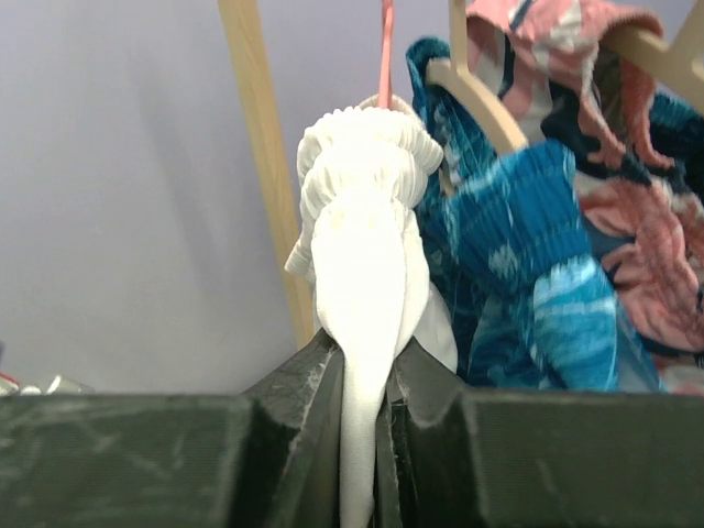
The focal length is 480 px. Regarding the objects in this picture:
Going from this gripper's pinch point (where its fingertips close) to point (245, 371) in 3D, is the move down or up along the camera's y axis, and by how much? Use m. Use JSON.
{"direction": "down", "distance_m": 0.140}

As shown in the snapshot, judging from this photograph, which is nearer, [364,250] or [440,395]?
[440,395]

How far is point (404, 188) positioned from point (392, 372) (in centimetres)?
6.0

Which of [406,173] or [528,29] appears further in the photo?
[528,29]

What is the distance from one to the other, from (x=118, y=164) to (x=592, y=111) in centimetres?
43.0

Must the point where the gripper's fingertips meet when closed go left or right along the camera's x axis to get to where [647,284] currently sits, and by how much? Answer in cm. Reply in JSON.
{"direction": "right", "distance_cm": 16.2}

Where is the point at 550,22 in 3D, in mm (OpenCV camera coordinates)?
(126, -154, 293)

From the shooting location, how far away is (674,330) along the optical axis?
0.801 ft

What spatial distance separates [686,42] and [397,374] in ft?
0.81

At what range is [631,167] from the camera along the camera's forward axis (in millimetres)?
260

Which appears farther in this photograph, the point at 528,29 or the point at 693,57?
the point at 528,29

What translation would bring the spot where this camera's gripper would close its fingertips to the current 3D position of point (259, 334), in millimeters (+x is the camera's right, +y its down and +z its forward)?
(-137, 84, 540)

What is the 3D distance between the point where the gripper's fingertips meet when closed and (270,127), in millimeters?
227

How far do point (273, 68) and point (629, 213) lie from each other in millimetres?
408

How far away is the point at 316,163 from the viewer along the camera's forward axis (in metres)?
0.14

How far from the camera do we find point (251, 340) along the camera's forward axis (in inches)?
26.92

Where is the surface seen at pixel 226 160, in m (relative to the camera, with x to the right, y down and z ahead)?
(-0.142, -0.118, 0.545)

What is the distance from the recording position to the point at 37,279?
48.5cm

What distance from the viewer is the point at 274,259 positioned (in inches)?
25.40

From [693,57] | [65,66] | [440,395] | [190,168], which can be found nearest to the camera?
[440,395]

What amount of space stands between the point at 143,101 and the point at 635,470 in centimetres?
52.1

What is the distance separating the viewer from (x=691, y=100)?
232mm

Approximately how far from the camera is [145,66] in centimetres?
45.7

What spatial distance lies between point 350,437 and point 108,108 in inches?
18.43

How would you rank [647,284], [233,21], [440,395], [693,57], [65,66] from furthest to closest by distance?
1. [65,66]
2. [233,21]
3. [647,284]
4. [693,57]
5. [440,395]

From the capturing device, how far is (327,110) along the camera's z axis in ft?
1.95

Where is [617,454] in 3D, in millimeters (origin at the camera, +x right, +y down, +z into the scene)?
(18, 13, 31)
